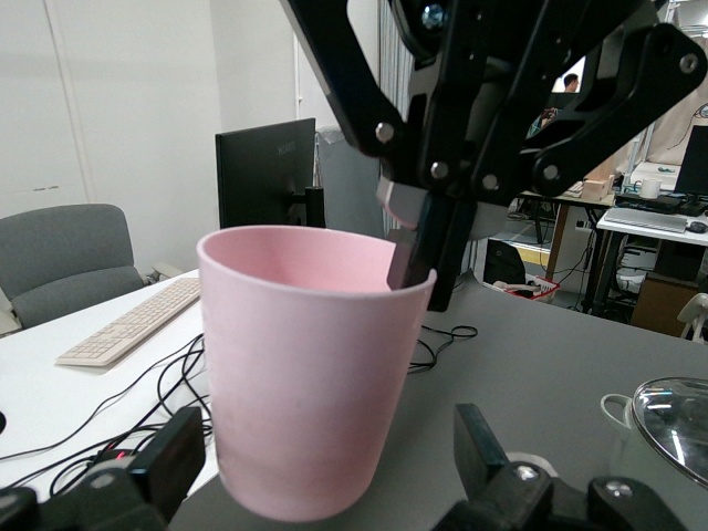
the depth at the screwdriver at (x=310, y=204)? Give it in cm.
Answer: Can't see any screwdriver.
Can you see the cup?
Answer: Yes.
